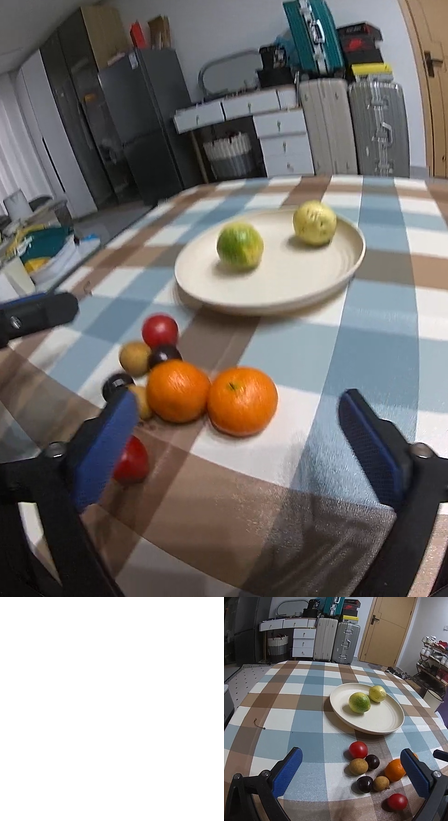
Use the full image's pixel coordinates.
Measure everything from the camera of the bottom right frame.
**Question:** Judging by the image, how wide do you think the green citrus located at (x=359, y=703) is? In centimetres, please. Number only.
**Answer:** 4.9

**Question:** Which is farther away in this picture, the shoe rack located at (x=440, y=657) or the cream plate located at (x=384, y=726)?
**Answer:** shoe rack

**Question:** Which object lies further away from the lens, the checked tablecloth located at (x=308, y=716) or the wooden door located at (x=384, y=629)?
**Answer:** wooden door

